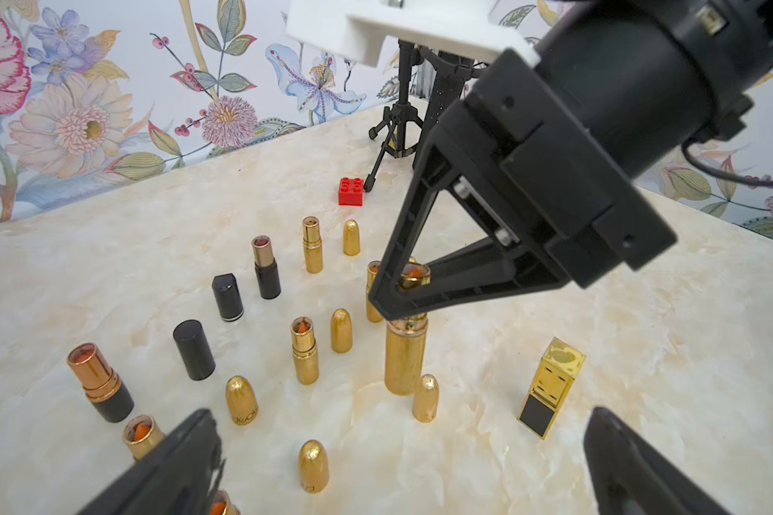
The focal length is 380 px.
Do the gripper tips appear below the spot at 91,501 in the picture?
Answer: no
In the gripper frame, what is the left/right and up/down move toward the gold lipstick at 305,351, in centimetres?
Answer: 7.5 cm to the left and 12.8 cm down
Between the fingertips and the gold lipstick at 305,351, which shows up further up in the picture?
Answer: the gold lipstick at 305,351
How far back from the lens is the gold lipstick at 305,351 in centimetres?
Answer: 28.9 cm
